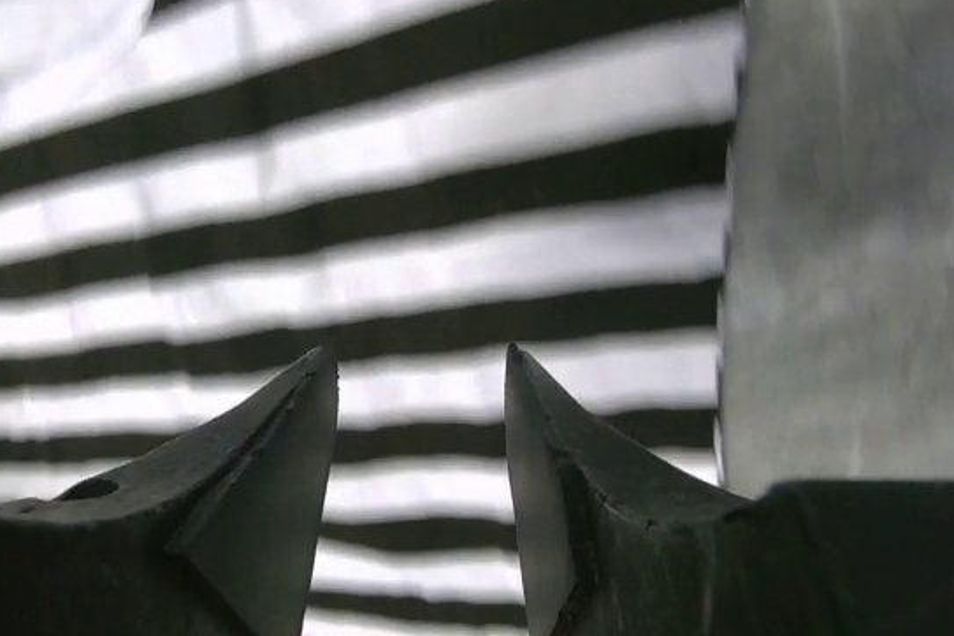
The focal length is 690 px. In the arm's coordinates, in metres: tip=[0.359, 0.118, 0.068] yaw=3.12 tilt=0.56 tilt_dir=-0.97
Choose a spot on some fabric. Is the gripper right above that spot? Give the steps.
Fabric: at (411, 125)
Going straight down, the gripper lands at: (491, 274)
Offset right in the image ≈ -0.023 m
Offset up in the image ≈ 0.041 m
Image right, in the arm's axes = (cos(yaw), sin(yaw)) = (cos(3.12), sin(3.12)) = (-1.000, 0.022)
Image up, in the arm's axes = (-sin(yaw), cos(yaw)) = (-0.022, -1.000)
Move = offset right × image right + offset up × image up = -0.023 × (-1.000, 0.022) + 0.041 × (-0.022, -1.000) = (0.022, -0.042) m
New position = tip + move = (0.359, 0.118) + (0.022, -0.042) = (0.381, 0.076) m
Length of the move = √(0.022² + (-0.042)²) = 0.047 m
Lined up (within 0.02 m)? 0.047 ≥ 0.02, so no
